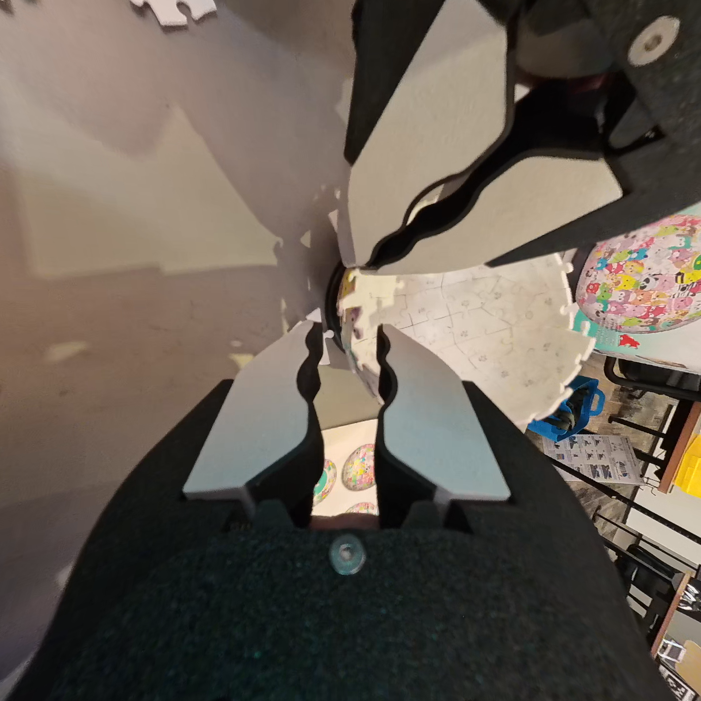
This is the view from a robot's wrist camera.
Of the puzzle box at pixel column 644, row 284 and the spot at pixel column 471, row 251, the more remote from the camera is the puzzle box at pixel column 644, row 284.
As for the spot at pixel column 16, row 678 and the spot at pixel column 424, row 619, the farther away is the spot at pixel column 16, row 678.
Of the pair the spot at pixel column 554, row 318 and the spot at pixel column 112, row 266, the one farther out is the spot at pixel column 554, row 318.
